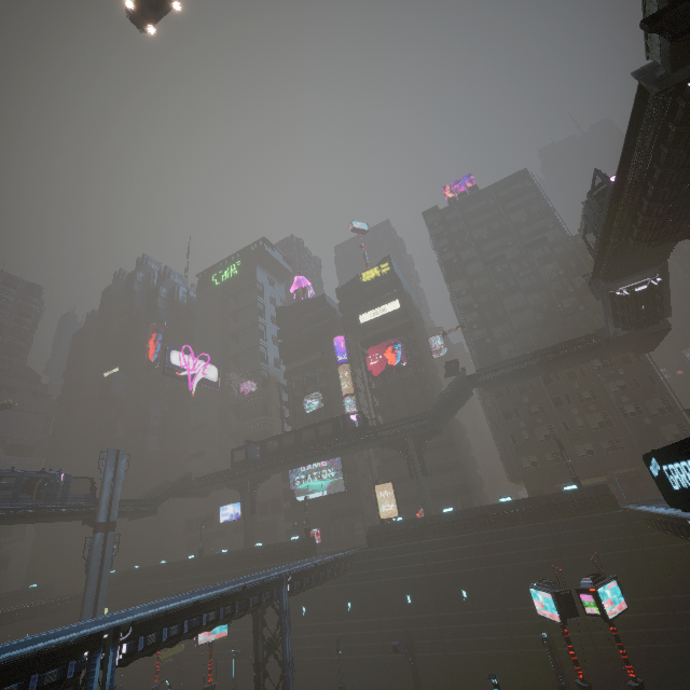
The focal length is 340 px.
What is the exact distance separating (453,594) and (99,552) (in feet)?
120

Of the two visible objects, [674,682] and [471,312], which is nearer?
[674,682]

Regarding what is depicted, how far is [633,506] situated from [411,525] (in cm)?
1954

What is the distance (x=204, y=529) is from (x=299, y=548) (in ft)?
114

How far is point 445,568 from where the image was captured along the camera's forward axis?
109 feet

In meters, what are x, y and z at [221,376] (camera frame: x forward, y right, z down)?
(79.31, -28.38, 7.31)

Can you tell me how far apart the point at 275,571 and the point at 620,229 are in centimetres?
3667

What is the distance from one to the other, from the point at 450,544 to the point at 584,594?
637 inches

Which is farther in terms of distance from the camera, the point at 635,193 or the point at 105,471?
the point at 105,471

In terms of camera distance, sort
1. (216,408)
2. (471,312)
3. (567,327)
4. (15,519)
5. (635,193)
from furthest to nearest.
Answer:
(216,408) > (471,312) > (567,327) > (15,519) > (635,193)

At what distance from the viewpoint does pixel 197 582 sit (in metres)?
45.3

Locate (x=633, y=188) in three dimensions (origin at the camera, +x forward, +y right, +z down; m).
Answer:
(20.78, 17.37, -9.45)

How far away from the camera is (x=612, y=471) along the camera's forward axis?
3881 centimetres

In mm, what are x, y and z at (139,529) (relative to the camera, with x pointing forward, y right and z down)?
(73688, -43867, 39492)

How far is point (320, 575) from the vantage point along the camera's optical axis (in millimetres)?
31234

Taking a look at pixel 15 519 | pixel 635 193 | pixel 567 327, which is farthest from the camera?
pixel 567 327

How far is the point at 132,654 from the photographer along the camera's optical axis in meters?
16.9

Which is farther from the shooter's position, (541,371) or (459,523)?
(541,371)

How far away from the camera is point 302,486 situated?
180 feet

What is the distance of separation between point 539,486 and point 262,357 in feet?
187

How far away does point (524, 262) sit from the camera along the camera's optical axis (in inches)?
2056

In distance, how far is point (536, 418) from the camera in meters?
44.2

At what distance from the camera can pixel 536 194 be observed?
5569 centimetres
